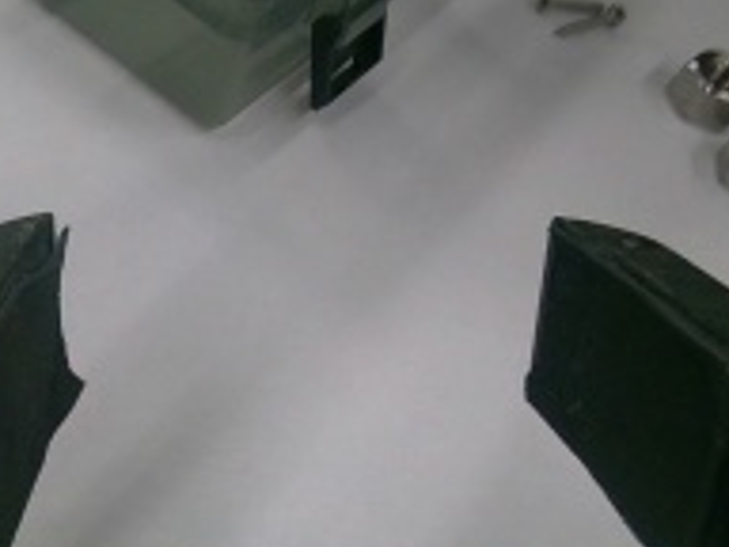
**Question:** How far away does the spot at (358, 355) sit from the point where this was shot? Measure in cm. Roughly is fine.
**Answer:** 18

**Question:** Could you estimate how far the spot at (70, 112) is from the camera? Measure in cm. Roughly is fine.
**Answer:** 18

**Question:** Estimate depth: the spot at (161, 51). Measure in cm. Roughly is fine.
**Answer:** 18

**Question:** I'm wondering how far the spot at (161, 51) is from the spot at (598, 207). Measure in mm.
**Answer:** 118

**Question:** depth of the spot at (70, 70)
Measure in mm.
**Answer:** 189

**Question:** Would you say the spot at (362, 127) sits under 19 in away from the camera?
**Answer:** yes

